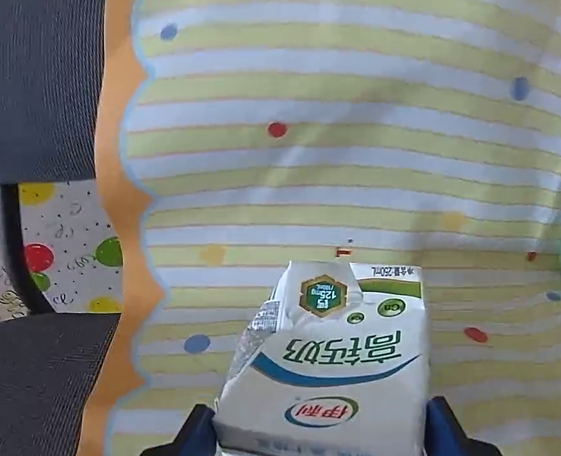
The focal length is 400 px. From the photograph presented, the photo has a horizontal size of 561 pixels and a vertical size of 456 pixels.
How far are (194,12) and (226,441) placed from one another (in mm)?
195

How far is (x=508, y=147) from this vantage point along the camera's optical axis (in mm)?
212

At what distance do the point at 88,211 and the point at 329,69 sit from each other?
0.33 meters

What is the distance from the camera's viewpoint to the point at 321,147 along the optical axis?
0.684ft

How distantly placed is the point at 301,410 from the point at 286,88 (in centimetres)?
15.0

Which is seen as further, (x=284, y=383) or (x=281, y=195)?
(x=281, y=195)

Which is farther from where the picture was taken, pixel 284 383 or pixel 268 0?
pixel 268 0

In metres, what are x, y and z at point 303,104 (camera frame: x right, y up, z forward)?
(0.010, 0.063, 0.194)

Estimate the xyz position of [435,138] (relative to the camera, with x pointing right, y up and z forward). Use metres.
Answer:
(0.085, 0.054, 0.208)

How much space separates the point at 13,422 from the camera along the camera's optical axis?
155mm

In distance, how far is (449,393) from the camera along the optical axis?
16.4 cm

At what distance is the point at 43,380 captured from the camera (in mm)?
183

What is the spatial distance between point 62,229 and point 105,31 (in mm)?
297

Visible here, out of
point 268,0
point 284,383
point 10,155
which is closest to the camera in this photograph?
point 284,383

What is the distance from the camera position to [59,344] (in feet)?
0.69

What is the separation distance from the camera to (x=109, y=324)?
22.9 centimetres

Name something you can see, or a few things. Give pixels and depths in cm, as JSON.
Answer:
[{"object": "striped tablecloth", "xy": [384, 74], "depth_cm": 18.8}]

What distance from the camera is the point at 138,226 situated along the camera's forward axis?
229 mm
